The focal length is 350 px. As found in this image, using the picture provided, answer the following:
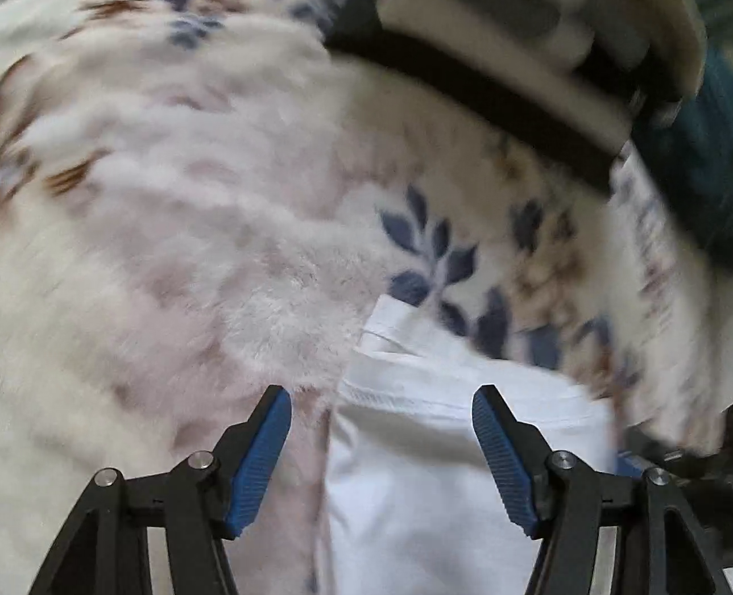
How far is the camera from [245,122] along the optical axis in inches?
5.79

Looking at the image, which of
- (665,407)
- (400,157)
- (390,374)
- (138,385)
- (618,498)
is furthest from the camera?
(665,407)

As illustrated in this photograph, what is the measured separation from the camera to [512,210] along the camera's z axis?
218mm

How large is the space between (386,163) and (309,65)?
0.255 feet

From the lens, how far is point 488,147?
22.2cm

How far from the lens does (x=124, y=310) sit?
4.45 inches

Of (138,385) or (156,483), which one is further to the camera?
(138,385)

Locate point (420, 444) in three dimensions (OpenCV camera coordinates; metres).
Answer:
(0.025, 0.069, 0.153)

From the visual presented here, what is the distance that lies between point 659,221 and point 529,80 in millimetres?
386

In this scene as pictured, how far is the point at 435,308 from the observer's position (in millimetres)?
176

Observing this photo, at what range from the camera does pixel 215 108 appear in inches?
5.57

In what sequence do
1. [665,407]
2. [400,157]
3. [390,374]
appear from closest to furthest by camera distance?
[390,374] < [400,157] < [665,407]

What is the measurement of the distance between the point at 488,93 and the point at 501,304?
153 mm

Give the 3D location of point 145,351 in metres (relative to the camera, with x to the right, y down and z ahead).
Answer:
(-0.085, 0.021, 0.114)

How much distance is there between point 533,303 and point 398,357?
0.368 ft

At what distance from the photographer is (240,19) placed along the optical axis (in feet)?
0.502

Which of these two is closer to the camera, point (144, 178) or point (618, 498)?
point (618, 498)

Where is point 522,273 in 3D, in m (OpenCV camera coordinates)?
(0.101, -0.016, 0.212)

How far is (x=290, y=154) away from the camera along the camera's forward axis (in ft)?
0.506

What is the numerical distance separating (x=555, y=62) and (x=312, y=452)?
0.284m

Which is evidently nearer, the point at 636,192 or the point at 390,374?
the point at 390,374

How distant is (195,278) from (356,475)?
109 mm

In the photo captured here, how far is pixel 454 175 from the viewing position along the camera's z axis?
0.655 feet
